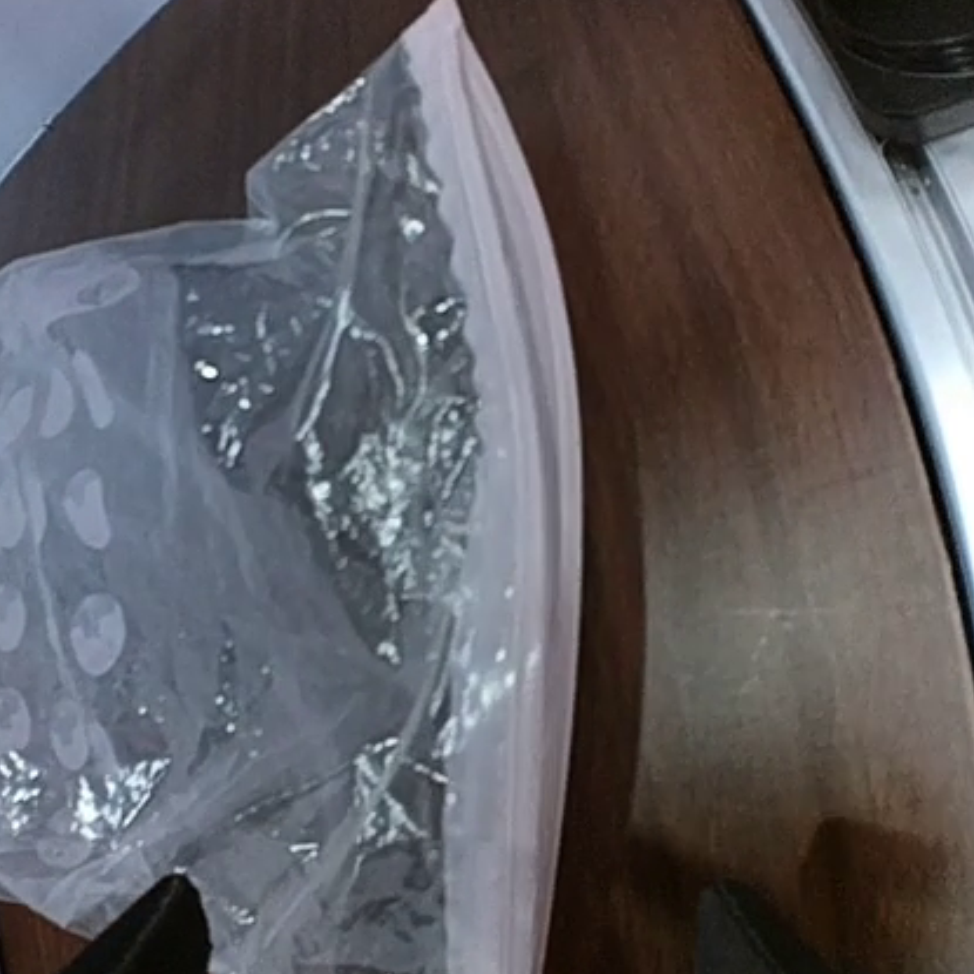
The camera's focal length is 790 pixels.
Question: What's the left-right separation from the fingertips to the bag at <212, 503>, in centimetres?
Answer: 6.2 cm to the left

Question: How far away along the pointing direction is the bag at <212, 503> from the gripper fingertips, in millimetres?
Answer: roughly 118 mm

